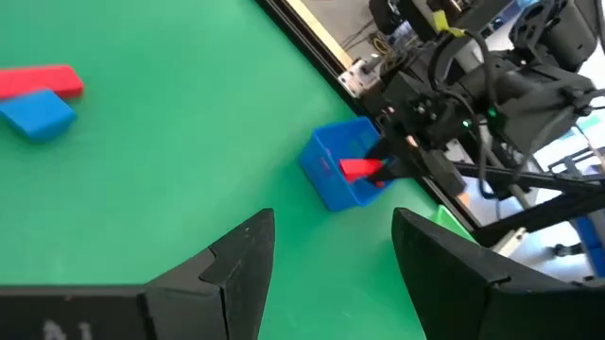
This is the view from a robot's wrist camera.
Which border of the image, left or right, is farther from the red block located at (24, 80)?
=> Right
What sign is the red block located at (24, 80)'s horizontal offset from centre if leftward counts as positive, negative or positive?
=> Positive
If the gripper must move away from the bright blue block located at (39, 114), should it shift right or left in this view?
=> Right
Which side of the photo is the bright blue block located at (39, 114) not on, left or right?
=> Right
